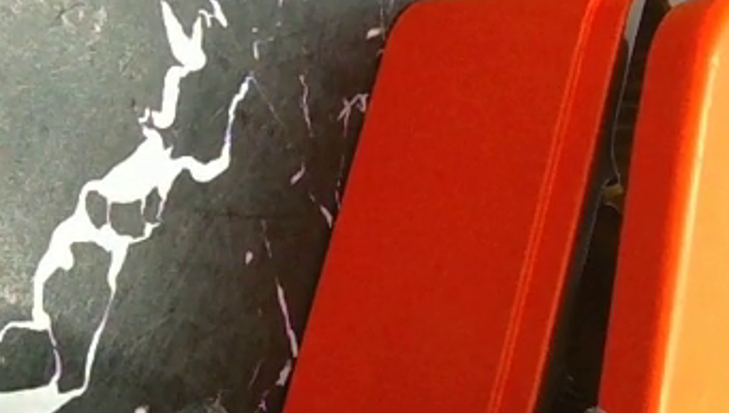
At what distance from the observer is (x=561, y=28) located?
19.5 cm

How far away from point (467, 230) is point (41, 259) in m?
0.082

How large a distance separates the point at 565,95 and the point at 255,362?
0.084 meters

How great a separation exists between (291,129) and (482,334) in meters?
0.061

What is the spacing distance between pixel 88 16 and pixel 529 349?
9.8 centimetres

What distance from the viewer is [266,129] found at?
19.6 centimetres

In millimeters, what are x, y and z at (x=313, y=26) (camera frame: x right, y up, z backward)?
(-11, 38, -206)

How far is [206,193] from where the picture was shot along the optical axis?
185mm

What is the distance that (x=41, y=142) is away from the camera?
158 millimetres

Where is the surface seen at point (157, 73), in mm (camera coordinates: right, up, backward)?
(-37, 24, -175)

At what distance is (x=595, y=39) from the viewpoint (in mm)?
190

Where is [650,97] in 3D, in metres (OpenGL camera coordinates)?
(0.054, 0.020, -0.173)

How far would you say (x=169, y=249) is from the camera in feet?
0.584

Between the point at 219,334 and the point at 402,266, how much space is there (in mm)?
41

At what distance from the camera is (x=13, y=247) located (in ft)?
0.504

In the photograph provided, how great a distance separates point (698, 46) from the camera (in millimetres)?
169

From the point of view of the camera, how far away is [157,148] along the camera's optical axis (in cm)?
17.5
